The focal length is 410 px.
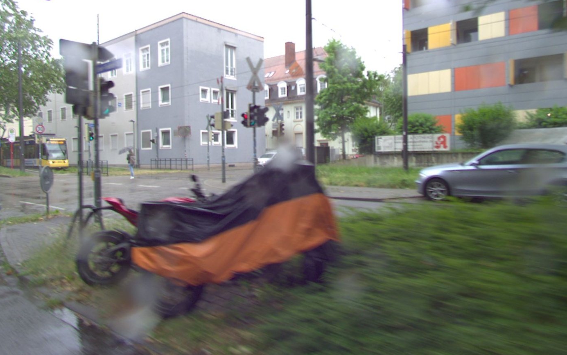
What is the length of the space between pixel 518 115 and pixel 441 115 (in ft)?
13.5

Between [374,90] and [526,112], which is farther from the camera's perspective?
[374,90]

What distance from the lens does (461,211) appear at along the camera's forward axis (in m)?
10.6

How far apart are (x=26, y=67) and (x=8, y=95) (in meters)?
5.01

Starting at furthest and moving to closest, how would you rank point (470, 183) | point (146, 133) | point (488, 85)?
point (146, 133) > point (488, 85) > point (470, 183)

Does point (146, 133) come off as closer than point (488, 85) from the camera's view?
No

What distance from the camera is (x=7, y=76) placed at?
111 ft

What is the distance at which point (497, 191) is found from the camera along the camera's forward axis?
10157 millimetres

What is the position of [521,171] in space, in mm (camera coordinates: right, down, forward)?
(5432, -160, 9781)

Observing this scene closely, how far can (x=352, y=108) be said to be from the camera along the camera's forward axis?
2574 centimetres

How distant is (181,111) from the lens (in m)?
34.7

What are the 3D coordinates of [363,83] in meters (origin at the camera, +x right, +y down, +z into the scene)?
(4.99, -5.78, 25.78)

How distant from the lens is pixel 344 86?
25.8 metres

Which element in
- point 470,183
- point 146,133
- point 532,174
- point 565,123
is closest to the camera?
point 532,174

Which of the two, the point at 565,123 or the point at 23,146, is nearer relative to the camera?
the point at 565,123

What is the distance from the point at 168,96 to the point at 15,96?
605 inches

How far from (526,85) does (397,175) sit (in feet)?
33.9

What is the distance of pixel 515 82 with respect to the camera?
23.6 metres

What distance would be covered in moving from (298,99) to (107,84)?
29105 mm

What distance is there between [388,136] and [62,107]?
42228 millimetres

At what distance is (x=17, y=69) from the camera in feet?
115

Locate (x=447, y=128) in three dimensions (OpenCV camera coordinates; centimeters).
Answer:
(909, -268, 2336)

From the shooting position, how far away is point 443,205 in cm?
1045
